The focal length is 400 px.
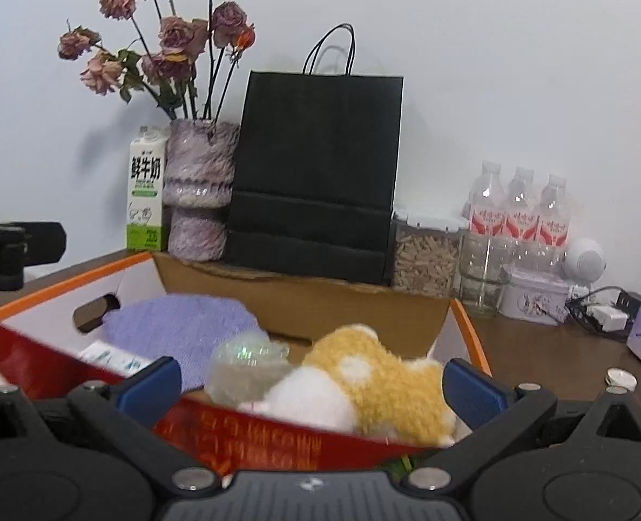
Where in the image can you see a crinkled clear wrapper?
(248, 362)

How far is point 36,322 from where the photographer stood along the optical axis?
251 millimetres

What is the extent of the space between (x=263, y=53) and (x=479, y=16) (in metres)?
0.41

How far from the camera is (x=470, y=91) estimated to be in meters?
0.63

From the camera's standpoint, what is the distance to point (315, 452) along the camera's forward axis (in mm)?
172

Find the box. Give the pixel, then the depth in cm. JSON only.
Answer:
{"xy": [59, 362], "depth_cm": 19.4}

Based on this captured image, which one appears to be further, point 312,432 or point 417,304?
point 417,304

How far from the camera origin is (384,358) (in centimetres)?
24.3

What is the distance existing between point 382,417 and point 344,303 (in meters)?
0.18

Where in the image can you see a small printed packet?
(113,359)

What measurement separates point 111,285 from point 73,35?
0.54 m

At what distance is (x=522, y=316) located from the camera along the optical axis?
55.3cm

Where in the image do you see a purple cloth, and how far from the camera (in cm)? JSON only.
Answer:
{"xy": [183, 324], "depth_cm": 33.9}

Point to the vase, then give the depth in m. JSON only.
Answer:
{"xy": [200, 189], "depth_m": 0.643}

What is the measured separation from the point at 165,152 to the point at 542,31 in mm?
734

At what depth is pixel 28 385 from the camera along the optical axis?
20.8 cm

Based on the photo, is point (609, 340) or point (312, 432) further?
point (609, 340)

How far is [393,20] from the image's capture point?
627 mm

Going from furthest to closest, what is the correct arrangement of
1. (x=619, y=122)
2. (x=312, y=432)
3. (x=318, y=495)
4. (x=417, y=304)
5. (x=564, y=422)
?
(x=619, y=122) > (x=417, y=304) > (x=312, y=432) > (x=564, y=422) > (x=318, y=495)

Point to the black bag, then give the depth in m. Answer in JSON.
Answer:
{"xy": [313, 178], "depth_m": 0.609}

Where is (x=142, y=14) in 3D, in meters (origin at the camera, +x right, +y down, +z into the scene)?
(-0.397, -0.553, 0.715)

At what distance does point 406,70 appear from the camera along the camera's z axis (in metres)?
0.64

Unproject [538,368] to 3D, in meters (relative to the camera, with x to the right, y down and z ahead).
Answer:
(0.247, 0.121, 0.396)
